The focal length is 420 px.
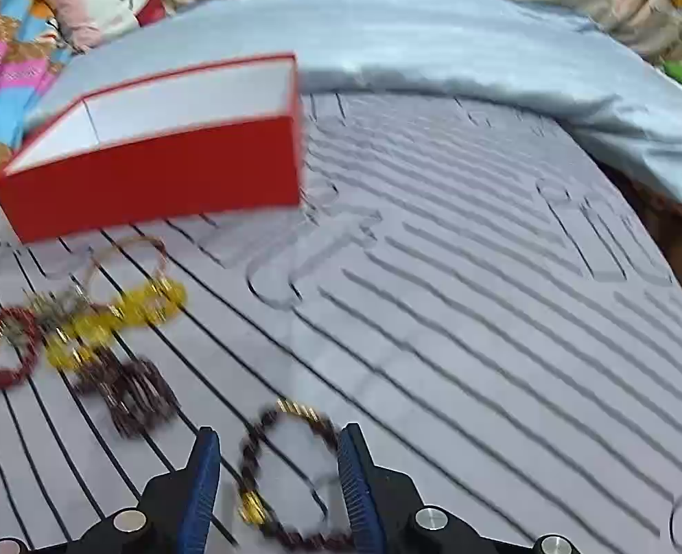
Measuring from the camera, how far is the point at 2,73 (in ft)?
1.698

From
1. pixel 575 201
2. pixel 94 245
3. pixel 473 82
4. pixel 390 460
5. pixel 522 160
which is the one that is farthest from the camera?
pixel 473 82

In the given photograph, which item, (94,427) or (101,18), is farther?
(101,18)

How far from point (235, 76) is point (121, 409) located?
1.091 ft

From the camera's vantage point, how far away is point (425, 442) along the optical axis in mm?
160

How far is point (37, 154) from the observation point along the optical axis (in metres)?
0.292

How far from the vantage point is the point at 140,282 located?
233mm

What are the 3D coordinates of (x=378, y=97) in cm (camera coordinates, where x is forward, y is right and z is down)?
(43.3, 4.5, -19.4)

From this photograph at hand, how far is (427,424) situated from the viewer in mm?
166

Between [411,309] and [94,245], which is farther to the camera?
[94,245]

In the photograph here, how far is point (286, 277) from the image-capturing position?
23.2 centimetres

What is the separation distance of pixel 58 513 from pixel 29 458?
0.037 meters

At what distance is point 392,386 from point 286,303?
7.2 centimetres

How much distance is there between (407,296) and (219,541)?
14.6cm

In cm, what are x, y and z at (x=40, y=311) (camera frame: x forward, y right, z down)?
(20.1, -17.2, 1.5)

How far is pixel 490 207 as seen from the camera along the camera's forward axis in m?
0.277

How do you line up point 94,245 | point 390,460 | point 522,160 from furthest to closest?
1. point 522,160
2. point 94,245
3. point 390,460

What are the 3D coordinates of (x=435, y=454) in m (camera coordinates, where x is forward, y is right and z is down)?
(0.156, 0.039, 0.068)

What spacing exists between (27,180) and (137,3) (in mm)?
959

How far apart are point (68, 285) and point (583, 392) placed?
301mm

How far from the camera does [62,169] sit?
234mm

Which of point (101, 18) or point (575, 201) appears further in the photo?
point (101, 18)

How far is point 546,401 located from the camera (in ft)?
0.558
